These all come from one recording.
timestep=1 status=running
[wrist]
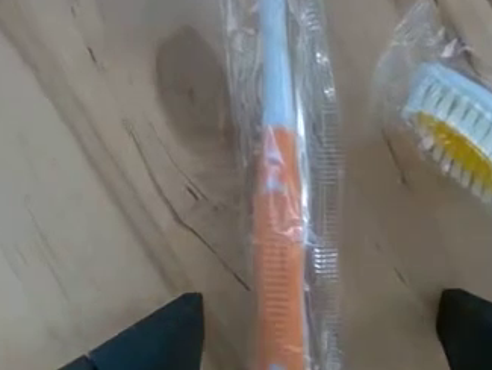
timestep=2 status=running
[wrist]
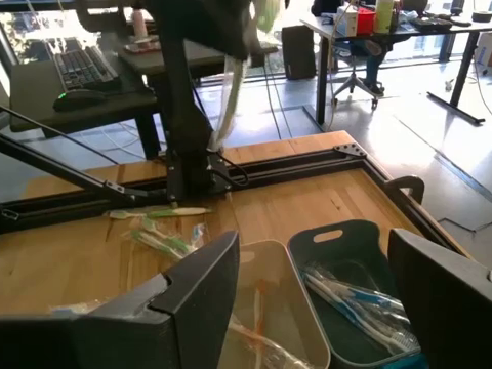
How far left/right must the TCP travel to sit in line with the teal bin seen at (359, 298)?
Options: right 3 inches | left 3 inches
right 3 inches
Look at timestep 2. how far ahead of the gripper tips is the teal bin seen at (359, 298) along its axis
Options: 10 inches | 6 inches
10 inches
